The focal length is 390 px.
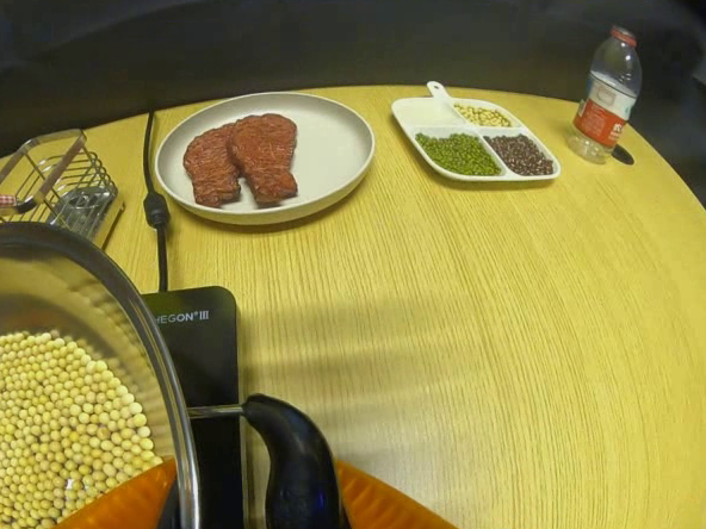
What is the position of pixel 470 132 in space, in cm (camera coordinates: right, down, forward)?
(13.7, -16.3, 38.8)

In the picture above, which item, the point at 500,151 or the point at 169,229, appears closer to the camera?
the point at 169,229

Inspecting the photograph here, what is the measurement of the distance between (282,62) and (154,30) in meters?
0.164

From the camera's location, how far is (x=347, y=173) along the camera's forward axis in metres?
0.345

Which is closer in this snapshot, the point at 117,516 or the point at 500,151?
the point at 117,516

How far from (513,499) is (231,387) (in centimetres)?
20.4

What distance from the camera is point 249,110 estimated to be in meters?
0.399

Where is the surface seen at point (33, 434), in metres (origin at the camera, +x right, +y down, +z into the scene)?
(-0.161, 0.100, 0.128)

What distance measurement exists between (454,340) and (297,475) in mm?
183

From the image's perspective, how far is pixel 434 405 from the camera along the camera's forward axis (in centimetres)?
23.2

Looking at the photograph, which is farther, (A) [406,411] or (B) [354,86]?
(B) [354,86]

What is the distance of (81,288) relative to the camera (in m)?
0.143

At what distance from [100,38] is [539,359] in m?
0.569

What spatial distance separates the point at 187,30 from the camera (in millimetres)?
342

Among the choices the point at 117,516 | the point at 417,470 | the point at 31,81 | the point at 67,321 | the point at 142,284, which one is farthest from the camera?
the point at 31,81

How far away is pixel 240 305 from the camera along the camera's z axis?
272mm

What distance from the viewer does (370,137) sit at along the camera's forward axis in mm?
350

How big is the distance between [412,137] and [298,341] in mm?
256

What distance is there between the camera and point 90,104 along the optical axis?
1.268 ft

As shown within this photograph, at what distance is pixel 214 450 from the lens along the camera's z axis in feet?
0.556

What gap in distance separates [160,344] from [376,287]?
0.192m

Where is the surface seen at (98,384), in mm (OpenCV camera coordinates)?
(-128, 69, 155)

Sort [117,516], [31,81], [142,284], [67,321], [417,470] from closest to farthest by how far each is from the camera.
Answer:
1. [117,516]
2. [67,321]
3. [417,470]
4. [142,284]
5. [31,81]
